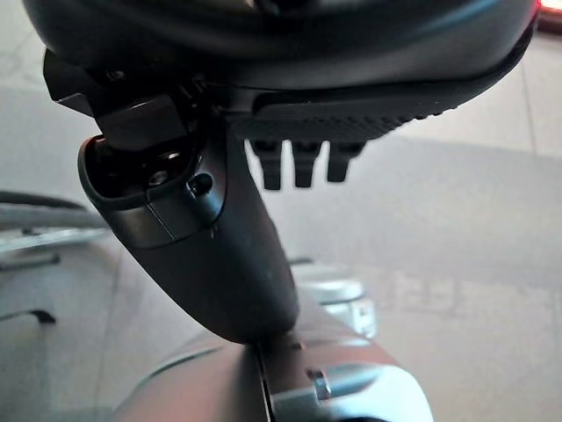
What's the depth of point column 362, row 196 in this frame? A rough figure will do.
Approximately 0.62 m.
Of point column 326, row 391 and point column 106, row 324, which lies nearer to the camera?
It's point column 326, row 391.
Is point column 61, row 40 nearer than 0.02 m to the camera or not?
No.
